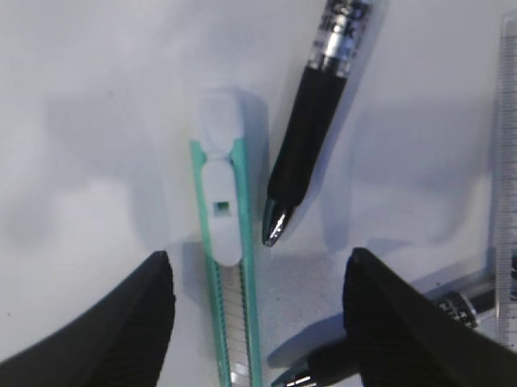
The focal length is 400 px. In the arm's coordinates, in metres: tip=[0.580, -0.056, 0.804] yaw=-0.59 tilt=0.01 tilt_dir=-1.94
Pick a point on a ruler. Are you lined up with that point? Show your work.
Ruler: at (505, 187)
Spot straight below the gripper: (256, 252)
Offset right in the picture ~ 0.077 m
Offset up in the picture ~ 0.019 m
Picture right, in the arm's axes = (cos(yaw), sin(yaw)) = (cos(-0.59), sin(-0.59)) = (0.831, -0.556)
Picture up, in the arm's axes = (-sin(yaw), cos(yaw)) = (0.556, 0.831)
Move = offset right * picture right + offset up * picture up = 0.077 * (0.831, -0.556) + 0.019 * (0.556, 0.831) = (0.075, -0.027) m
New position = tip + move = (0.580, -0.056) + (0.075, -0.027) = (0.655, -0.083) m
Length of the move = sqrt(0.075**2 + (-0.027)**2) = 0.080 m
Lined up (within 0.02 m)? 0.080 >= 0.02, so no
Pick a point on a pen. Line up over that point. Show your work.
Pen: at (343, 23)
Spot straight below the gripper: (256, 252)
Offset right in the picture ~ 0.021 m
Offset up in the picture ~ 0.067 m
Picture right, in the arm's axes = (cos(yaw), sin(yaw)) = (cos(-0.59), sin(-0.59)) = (0.831, -0.556)
Picture up, in the arm's axes = (-sin(yaw), cos(yaw)) = (0.556, 0.831)
Move = offset right * picture right + offset up * picture up = 0.021 * (0.831, -0.556) + 0.067 * (0.556, 0.831) = (0.055, 0.044) m
New position = tip + move = (0.580, -0.056) + (0.055, 0.044) = (0.635, -0.012) m
Length of the move = sqrt(0.055**2 + 0.044**2) = 0.070 m
Already lined up (within 0.02 m)? 0.070 >= 0.02, so no
